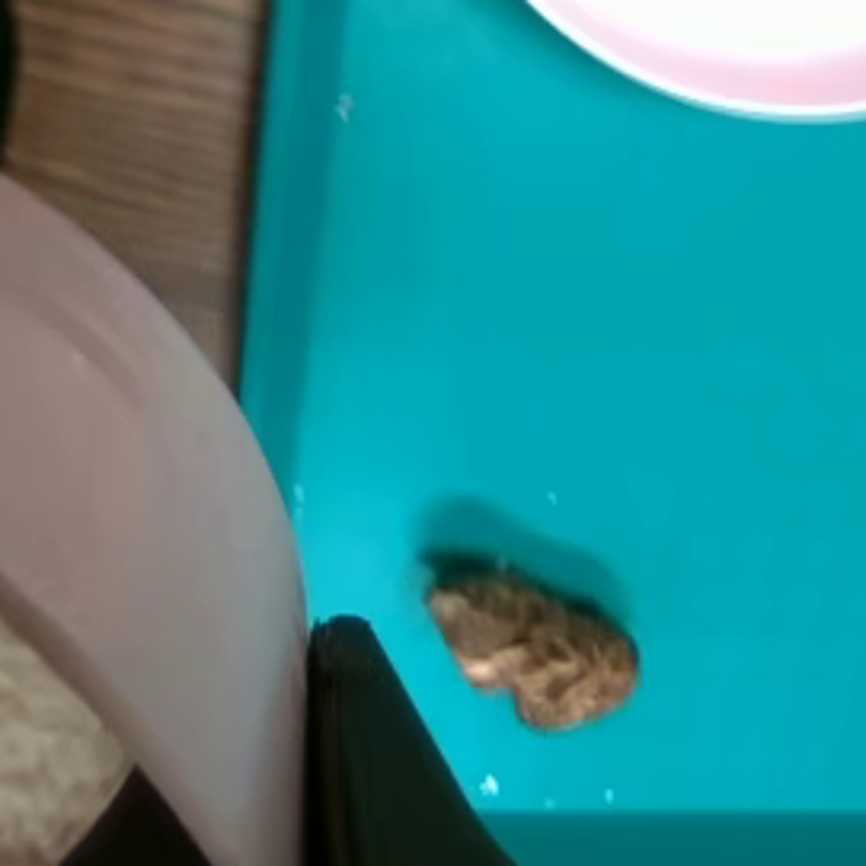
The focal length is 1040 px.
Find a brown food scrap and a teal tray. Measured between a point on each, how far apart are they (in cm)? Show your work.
Brown food scrap: pixel (535, 643), depth ≈ 25.0 cm
Teal tray: pixel (778, 372), depth ≈ 26.3 cm
Gap across the image ≈ 9.1 cm
Depth gap = 26.3 − 25.0 = 1.3 cm
Straight-line distance = √(gap across the image² + depth gap²) = √(9.1² + 1.3²) = 9.2 cm
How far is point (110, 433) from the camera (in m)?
0.077
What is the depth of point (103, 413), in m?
0.078
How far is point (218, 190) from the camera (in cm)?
23.7
